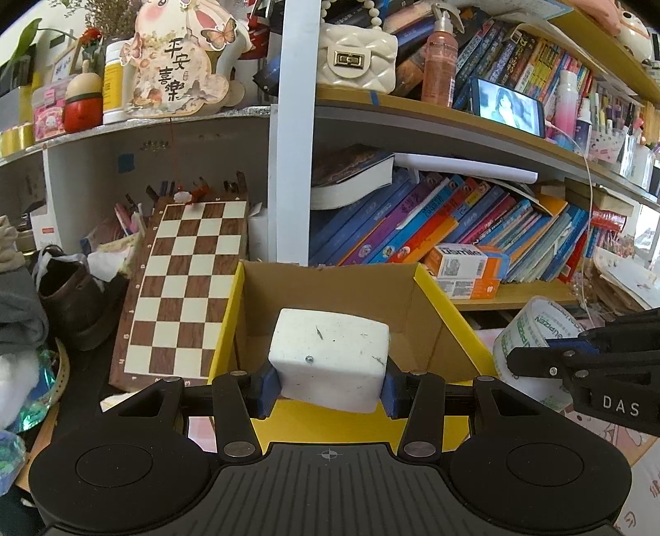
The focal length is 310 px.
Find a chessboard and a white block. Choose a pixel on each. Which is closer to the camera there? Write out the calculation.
Chessboard: pixel (193, 246), depth ≈ 37.1 cm
White block: pixel (328, 360), depth ≈ 12.4 cm
Comparison: 12.4 < 37.1
Closer to the camera: white block
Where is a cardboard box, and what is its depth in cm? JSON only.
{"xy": [432, 337], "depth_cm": 36.0}
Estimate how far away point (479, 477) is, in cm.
4.6
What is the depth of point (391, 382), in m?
0.112
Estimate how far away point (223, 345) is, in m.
0.245
